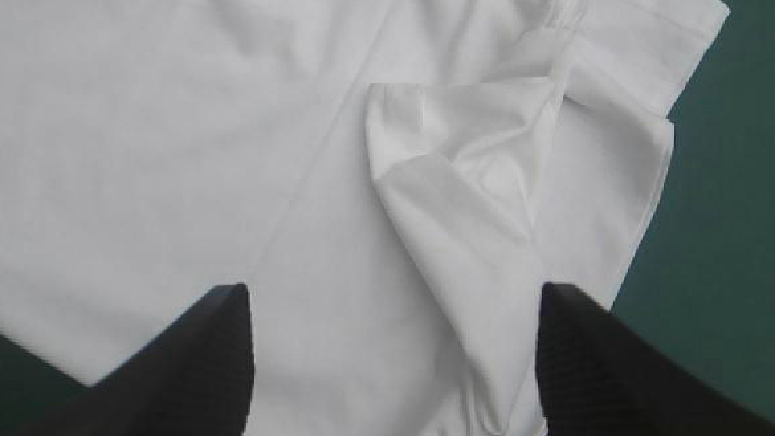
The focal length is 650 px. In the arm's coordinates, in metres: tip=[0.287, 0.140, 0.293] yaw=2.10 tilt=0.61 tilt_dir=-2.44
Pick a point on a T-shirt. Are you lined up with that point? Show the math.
T-shirt: pixel (374, 97)
Where the gripper would land if lowered vertically: (433, 325)
Gap right in the image ≈ -0.030 m
Gap up in the image ≈ 0.114 m
Image right, in the arm's axes = (cos(yaw), sin(yaw)) = (cos(2.10), sin(2.10)) = (-0.505, 0.863)
Image up, in the arm's axes = (-sin(yaw), cos(yaw)) = (-0.863, -0.505)
Move = gap right × image right + gap up × image up = -0.030 × (-0.505, 0.863) + 0.114 × (-0.863, -0.505) = (-0.083, -0.083) m
Goal = tip + move = (0.287, 0.140) + (-0.083, -0.083) = (0.204, 0.057) m
Length of the move = √((-0.083)² + (-0.083)²) = 0.117 m
Lined up (within 0.02 m)? 0.117 ≥ 0.02, so no
